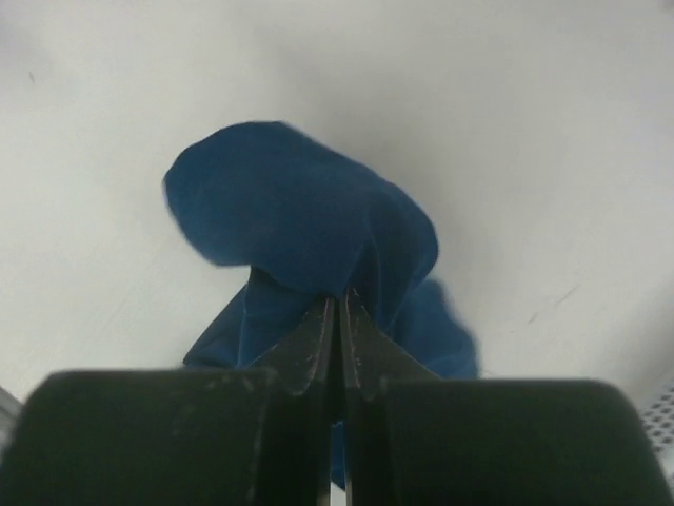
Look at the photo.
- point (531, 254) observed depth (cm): 40
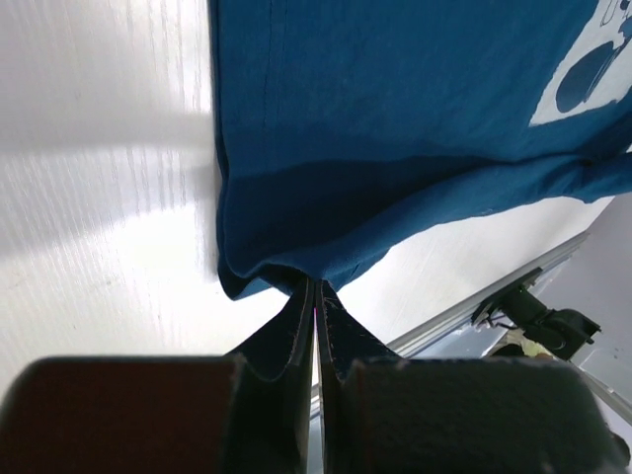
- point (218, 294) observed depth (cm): 23
